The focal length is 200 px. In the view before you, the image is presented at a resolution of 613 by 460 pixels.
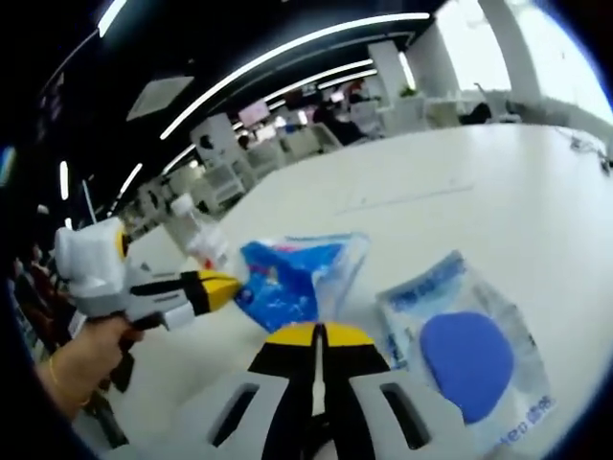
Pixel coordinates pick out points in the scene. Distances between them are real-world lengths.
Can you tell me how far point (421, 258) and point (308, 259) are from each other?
6.09 inches

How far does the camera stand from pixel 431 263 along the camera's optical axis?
0.218 meters

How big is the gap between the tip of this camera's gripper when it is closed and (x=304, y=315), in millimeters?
36

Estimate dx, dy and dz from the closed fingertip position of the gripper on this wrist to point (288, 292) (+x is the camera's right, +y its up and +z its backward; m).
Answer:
(-0.034, 0.004, -0.043)

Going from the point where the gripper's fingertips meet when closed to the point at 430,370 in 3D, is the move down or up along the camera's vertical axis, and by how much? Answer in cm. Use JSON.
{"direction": "down", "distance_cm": 5.7}

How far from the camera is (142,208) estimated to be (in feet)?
12.072

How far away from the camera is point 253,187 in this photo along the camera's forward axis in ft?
9.282

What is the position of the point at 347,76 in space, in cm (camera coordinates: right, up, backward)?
(85.2, 422.4, -421.3)

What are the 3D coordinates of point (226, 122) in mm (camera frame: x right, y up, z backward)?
(-2384, 2983, -4485)

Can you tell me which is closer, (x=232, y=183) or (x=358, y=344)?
(x=358, y=344)

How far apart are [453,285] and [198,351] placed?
34.0 centimetres

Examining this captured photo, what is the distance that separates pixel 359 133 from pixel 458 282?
198.9 centimetres

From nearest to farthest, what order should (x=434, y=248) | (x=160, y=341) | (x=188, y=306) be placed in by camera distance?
1. (x=188, y=306)
2. (x=434, y=248)
3. (x=160, y=341)

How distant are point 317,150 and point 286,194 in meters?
3.949

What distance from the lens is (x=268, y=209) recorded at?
0.577 m

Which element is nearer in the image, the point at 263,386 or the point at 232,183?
the point at 263,386

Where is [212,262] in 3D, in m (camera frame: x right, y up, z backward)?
(-0.143, -0.040, -0.253)

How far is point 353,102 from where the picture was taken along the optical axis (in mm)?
4494

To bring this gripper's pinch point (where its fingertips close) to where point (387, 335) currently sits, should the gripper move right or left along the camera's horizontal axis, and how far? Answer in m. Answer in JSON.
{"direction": "right", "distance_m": 0.056}

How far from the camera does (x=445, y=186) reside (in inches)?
13.21

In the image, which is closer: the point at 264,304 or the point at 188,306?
the point at 188,306

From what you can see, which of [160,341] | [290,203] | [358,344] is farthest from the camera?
[290,203]

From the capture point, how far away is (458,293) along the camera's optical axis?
6.19 inches

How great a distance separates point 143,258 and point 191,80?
290.0cm

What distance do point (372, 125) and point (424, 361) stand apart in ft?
9.371

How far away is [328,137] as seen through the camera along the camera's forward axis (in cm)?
187.3

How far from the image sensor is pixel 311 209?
1.518 feet
